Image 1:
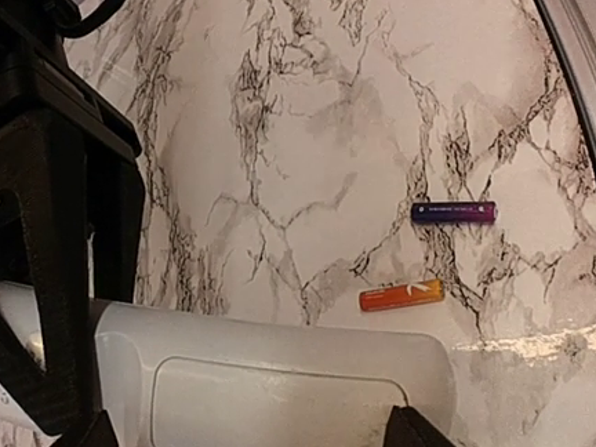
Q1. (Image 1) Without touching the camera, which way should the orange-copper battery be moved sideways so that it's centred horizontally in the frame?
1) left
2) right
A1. 1

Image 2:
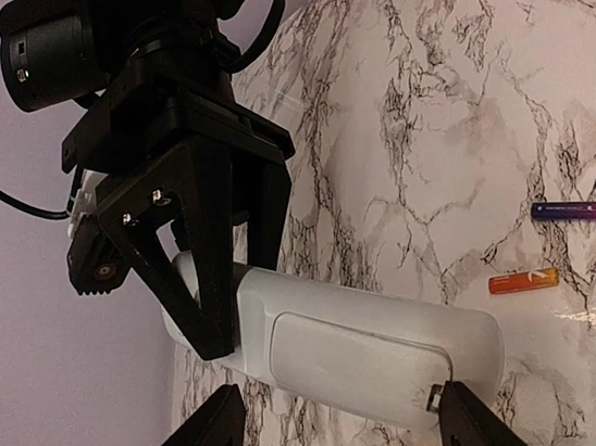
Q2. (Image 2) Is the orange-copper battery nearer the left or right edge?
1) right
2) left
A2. 1

